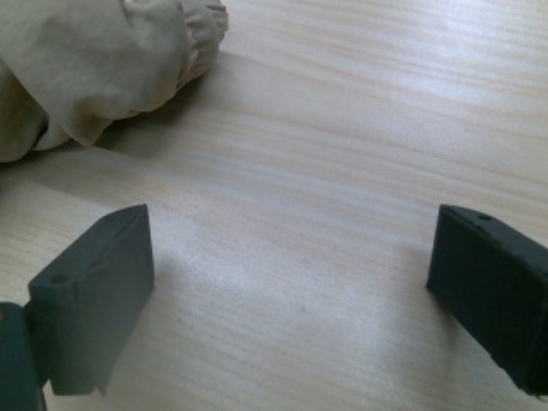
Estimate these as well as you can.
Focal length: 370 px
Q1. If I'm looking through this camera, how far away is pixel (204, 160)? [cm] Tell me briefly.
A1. It's 12.5 cm away.

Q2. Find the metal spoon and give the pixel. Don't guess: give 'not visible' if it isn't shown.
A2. not visible

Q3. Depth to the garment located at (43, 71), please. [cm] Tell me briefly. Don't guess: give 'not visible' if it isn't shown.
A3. Close to 10.4 cm.

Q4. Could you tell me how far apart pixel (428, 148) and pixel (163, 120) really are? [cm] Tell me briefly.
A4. About 9.4 cm.

